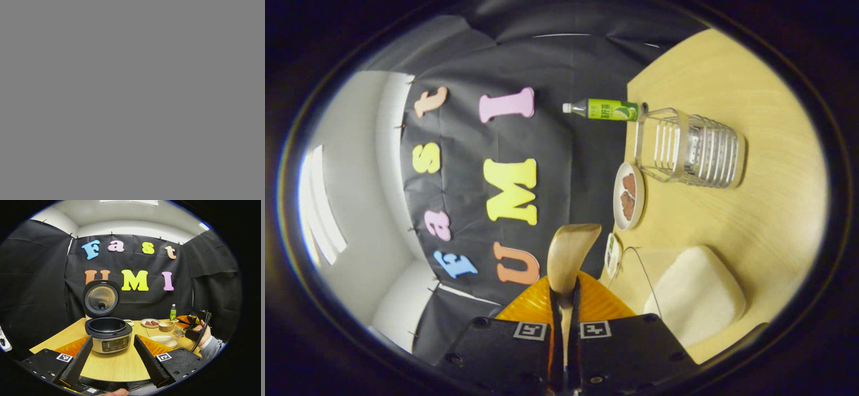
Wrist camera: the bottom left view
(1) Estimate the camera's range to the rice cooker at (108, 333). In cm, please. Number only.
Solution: 32.9
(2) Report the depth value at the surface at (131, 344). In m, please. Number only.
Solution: 0.433
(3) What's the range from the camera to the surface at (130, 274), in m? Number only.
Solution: 1.040
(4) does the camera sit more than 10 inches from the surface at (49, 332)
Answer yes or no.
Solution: yes
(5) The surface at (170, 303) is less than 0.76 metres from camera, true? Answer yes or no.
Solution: no
